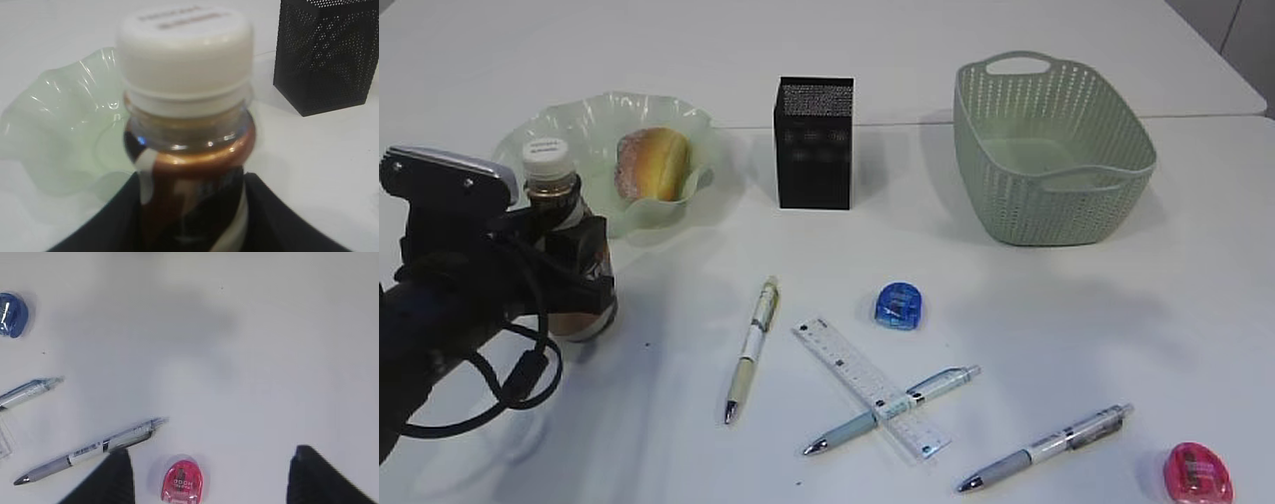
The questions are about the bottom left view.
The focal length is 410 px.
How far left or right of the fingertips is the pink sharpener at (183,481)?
2.0 cm to the left.

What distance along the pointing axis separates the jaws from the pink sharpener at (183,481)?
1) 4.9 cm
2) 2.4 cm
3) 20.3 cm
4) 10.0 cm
3)

